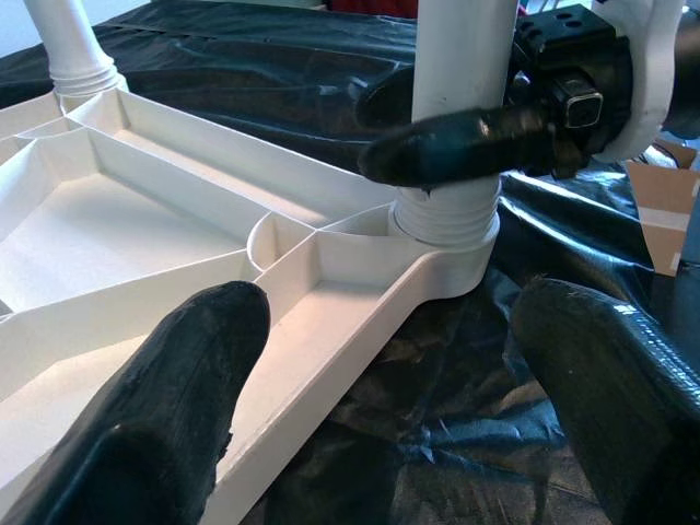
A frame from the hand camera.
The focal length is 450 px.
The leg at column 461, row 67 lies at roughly 16.1 cm from the camera.
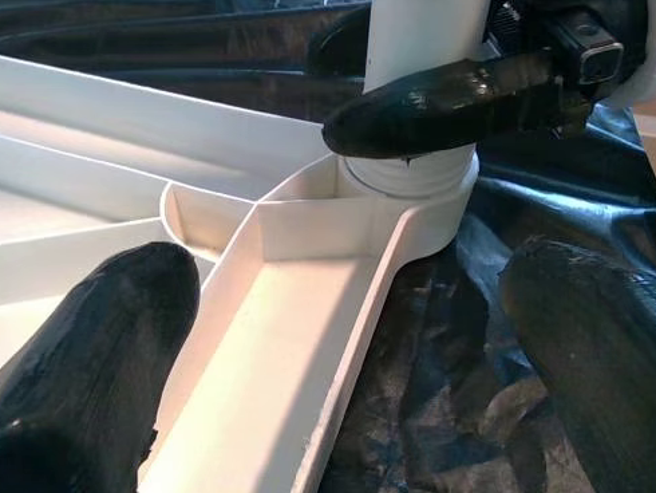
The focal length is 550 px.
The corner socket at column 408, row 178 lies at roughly 19.5 cm from the camera.
